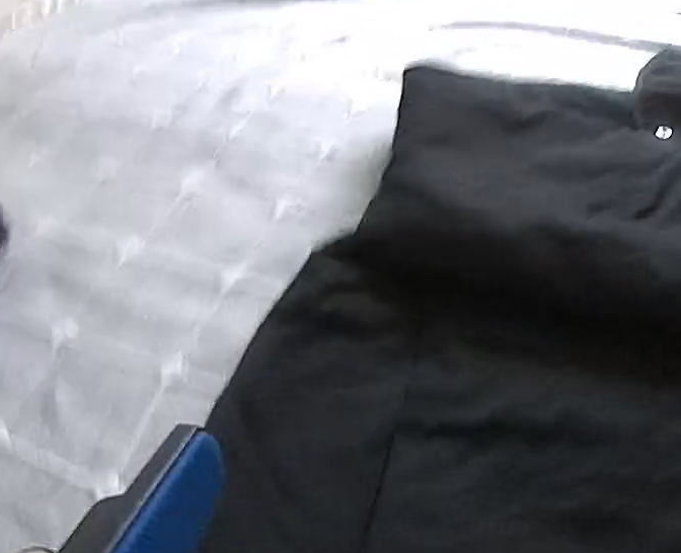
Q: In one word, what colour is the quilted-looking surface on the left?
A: White
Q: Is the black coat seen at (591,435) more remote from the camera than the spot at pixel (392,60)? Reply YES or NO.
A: NO
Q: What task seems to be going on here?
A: The gripper seems to be handling or arranging a piece of clothing laid out on a padded surface.
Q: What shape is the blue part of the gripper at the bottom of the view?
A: It is a long, narrow strip with a rounded tip.
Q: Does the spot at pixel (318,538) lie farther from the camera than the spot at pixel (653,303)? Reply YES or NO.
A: NO
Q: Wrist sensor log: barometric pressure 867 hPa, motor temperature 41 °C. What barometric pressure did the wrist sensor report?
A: The wrist sensor reported a barometric pressure of 867 hPa.
